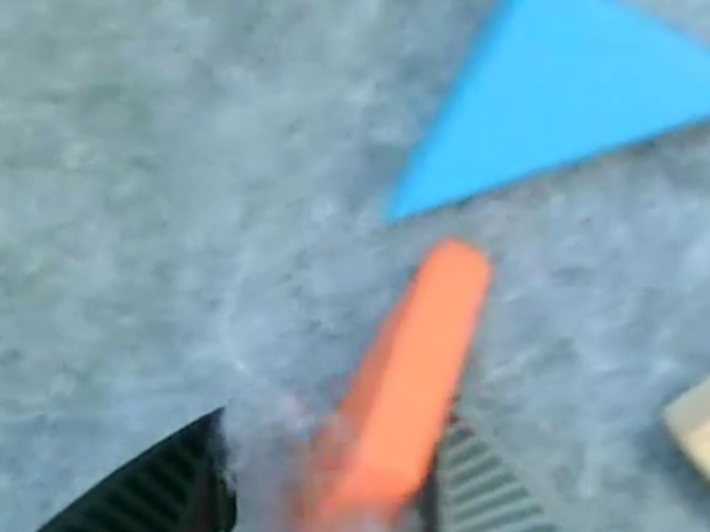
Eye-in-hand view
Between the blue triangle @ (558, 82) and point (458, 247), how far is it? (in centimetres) 2.6 cm
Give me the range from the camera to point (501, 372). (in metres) 0.116 m
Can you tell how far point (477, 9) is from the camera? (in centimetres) 10.0 cm
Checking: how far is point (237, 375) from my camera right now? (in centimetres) 11.5 cm
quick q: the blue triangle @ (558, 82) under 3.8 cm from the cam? no
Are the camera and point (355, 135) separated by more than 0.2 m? no
